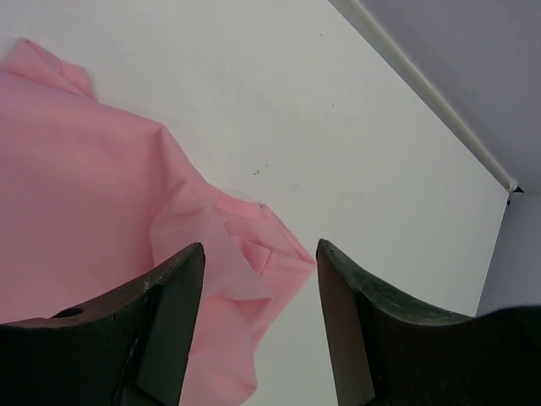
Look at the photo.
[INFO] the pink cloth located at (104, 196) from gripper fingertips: 139 mm.
